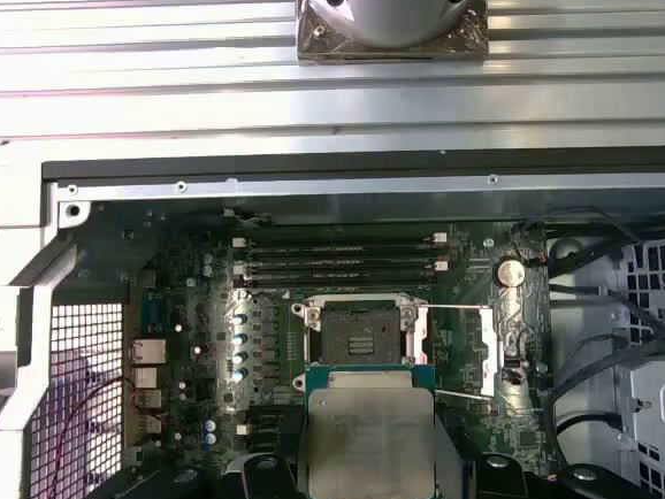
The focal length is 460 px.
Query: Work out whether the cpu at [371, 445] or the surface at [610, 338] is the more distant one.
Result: the surface at [610, 338]
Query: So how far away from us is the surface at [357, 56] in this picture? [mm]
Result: 380 mm
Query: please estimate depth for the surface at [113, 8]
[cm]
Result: 39.5 cm
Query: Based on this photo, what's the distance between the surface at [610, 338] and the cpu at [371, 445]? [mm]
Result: 278 mm
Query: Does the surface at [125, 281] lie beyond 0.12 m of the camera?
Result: yes
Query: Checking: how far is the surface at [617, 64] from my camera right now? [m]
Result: 0.375 m
